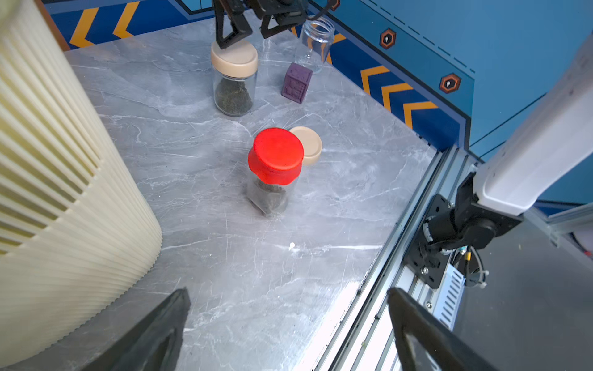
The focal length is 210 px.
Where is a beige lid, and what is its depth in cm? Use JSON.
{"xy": [233, 61], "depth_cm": 35.0}
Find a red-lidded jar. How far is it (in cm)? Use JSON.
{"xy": [276, 153], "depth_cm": 25.3}
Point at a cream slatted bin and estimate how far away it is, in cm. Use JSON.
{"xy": [81, 238], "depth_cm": 13.9}
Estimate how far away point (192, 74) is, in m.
0.47
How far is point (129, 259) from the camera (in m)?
0.22
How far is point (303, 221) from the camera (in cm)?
37.0
